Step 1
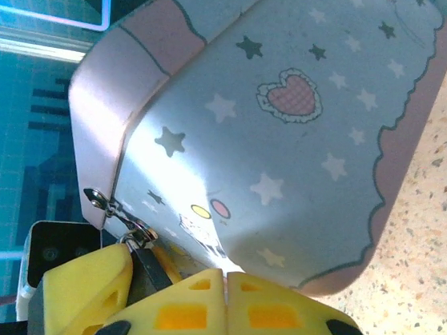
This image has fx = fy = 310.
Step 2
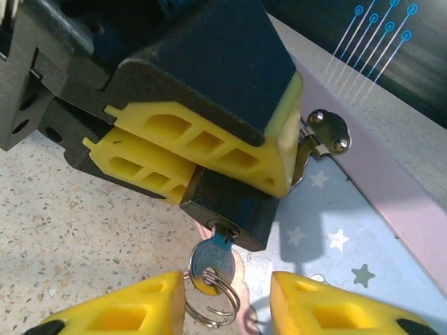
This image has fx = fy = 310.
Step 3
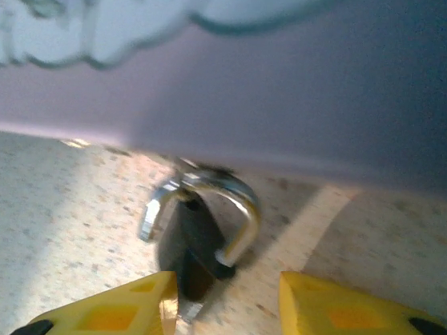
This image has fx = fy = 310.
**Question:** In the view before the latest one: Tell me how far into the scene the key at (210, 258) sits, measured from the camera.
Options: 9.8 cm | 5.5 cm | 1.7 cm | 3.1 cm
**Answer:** 9.8 cm

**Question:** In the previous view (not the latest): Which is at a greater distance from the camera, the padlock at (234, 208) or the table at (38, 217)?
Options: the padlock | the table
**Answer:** the table

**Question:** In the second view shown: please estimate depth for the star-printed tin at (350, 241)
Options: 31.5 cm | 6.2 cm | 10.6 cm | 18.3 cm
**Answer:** 10.6 cm

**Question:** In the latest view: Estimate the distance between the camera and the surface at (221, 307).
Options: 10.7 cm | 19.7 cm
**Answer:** 10.7 cm

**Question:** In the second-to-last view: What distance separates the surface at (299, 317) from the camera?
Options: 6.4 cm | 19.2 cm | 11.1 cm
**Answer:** 6.4 cm

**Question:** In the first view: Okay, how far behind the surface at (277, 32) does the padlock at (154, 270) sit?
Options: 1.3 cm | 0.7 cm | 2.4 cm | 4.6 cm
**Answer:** 2.4 cm

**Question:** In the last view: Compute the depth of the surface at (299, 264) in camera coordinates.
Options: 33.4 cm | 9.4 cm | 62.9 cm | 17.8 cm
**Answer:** 9.4 cm

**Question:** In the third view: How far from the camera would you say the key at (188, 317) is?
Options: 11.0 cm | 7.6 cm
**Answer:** 11.0 cm

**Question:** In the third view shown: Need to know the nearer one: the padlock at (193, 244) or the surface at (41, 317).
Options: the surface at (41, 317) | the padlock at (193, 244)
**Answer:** the surface at (41, 317)

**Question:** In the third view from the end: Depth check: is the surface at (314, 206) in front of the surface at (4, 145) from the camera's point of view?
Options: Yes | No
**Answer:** Yes

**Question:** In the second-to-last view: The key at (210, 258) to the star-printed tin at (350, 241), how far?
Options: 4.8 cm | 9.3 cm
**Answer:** 4.8 cm

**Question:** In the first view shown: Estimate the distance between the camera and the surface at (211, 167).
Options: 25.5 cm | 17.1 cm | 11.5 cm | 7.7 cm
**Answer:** 7.7 cm

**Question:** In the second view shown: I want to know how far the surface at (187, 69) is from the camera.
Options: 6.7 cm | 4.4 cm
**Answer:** 6.7 cm

